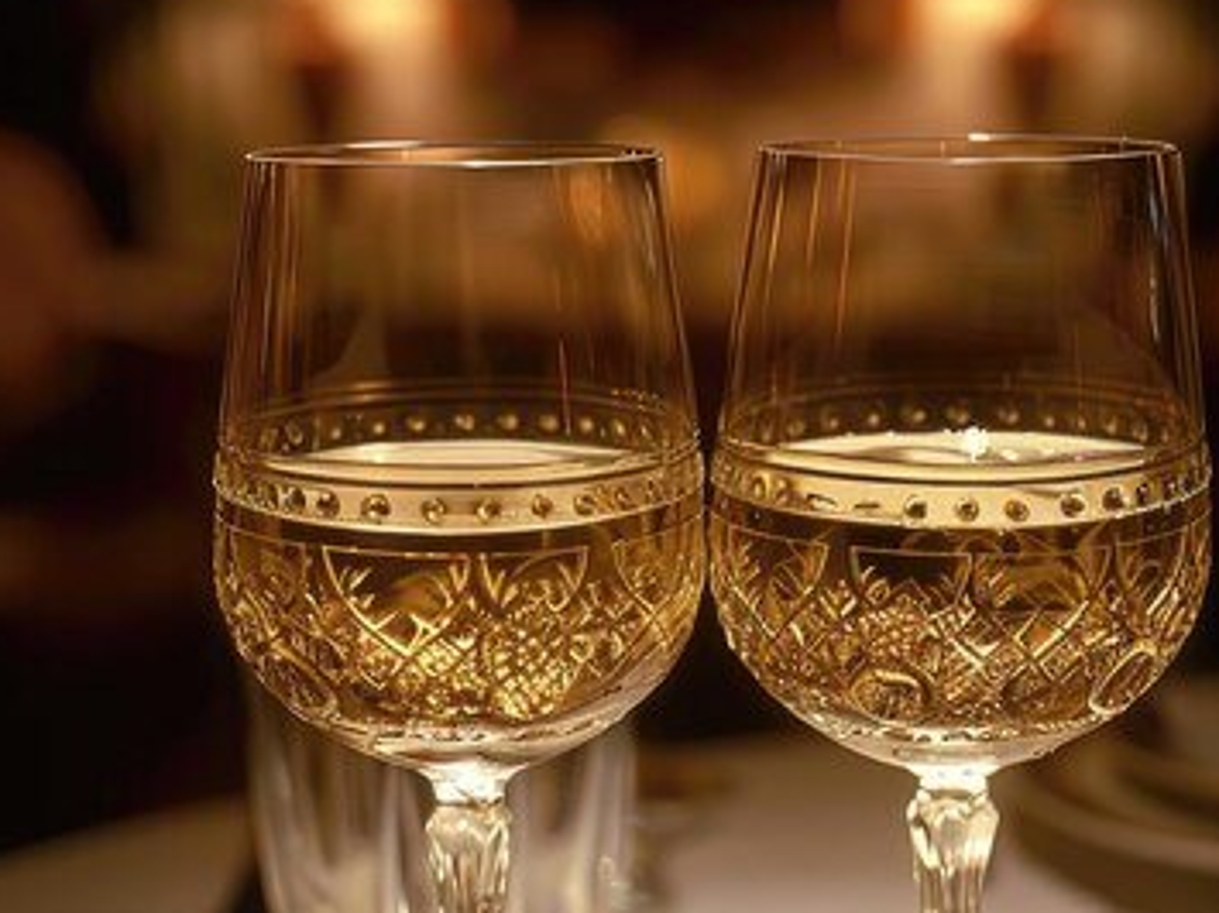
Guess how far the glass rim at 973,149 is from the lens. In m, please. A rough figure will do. 0.71
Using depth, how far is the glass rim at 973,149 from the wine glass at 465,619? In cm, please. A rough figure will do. 12
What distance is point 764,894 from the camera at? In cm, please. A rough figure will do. 88
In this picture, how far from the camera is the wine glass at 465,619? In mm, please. 675
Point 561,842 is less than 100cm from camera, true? Yes
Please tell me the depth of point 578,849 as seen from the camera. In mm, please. 811
